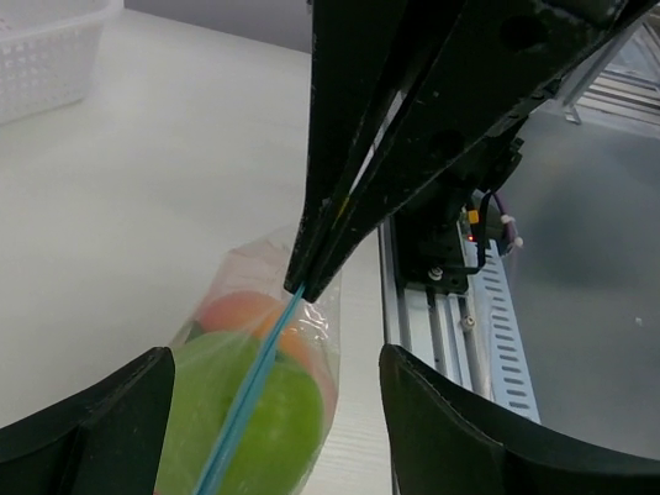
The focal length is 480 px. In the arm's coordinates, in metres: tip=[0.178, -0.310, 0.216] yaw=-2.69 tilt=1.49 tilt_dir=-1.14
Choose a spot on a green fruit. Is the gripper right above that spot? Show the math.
Green fruit: pixel (283, 437)
Going straight down, the gripper lands at: (259, 402)
Gap right in the picture ≈ 0.010 m
Gap up in the picture ≈ -0.010 m
Picture right, in the arm's axes = (cos(yaw), sin(yaw)) = (cos(-2.69), sin(-2.69)) = (-0.900, -0.436)
Picture up, in the arm's axes = (-sin(yaw), cos(yaw)) = (0.436, -0.900)
Move = gap right * picture right + gap up * picture up = 0.010 * (-0.900, -0.436) + (-0.010) * (0.436, -0.900) = (-0.013, 0.005) m
Target = tip + move = (0.178, -0.310) + (-0.013, 0.005) = (0.165, -0.305) m
Distance to move = sqrt((-0.013)^2 + 0.005^2) = 0.014 m
Lined up (within 0.02 m)? 0.014 < 0.02, so yes
